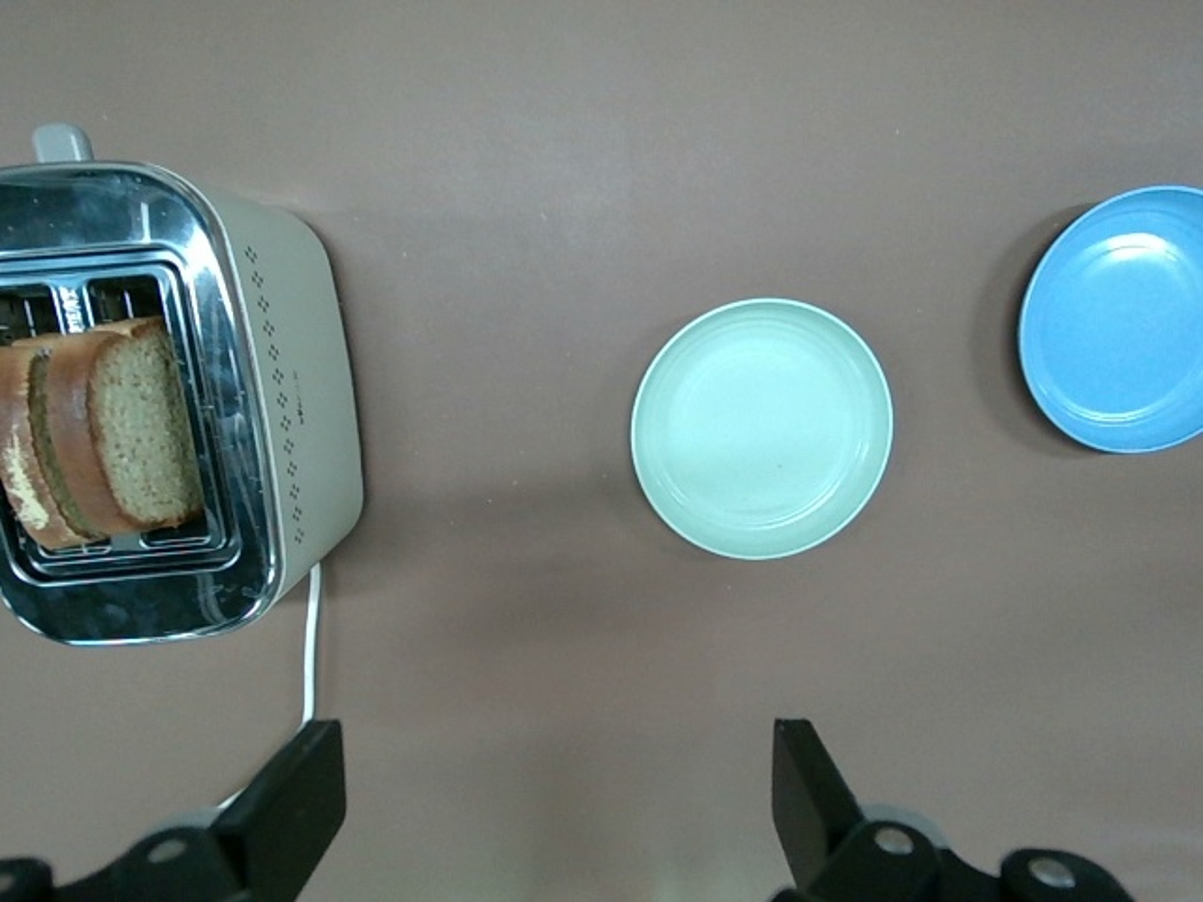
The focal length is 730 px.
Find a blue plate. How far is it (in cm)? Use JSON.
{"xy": [1113, 305], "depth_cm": 55.3}
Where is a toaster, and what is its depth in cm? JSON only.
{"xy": [106, 243], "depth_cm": 35.2}
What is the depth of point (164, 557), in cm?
38.7
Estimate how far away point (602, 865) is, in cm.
63.7
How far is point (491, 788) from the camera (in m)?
0.62
